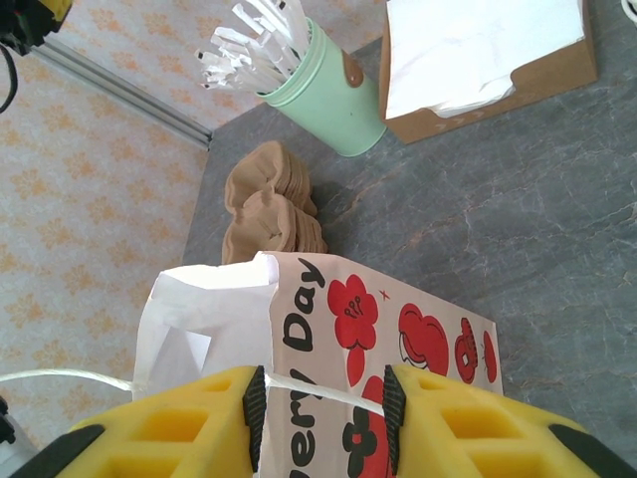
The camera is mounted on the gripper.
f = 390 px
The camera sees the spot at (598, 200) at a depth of 32.4 cm.
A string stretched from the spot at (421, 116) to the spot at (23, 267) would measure 70.3 cm.
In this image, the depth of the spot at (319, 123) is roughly 49.0 cm.
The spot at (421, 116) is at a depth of 42.9 cm.
